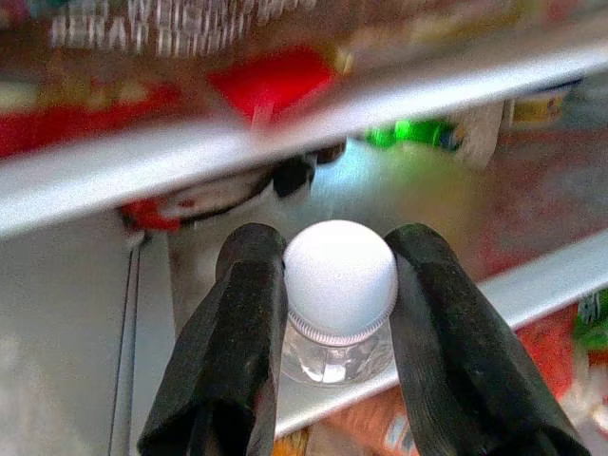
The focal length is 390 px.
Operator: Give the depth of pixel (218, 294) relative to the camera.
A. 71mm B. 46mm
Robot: A
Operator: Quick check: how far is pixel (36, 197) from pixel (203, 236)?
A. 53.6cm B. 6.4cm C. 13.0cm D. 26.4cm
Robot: D
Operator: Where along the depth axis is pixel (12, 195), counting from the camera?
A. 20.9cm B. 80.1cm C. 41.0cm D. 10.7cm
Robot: D
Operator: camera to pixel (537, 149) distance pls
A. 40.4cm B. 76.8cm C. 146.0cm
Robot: A
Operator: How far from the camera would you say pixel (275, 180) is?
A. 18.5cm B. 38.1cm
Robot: B
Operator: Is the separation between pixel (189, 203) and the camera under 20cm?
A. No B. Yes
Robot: A
